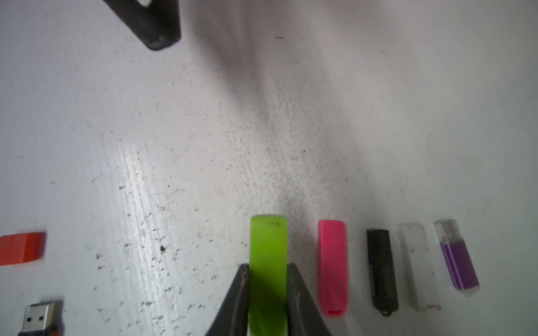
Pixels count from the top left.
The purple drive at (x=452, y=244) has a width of 0.7 inches.
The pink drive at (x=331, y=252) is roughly 0.8 inches across.
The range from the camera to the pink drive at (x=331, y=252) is 5.3 inches.
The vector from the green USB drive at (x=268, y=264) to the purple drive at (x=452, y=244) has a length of 6.2 inches.
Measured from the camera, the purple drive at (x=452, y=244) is 5.8 inches away.
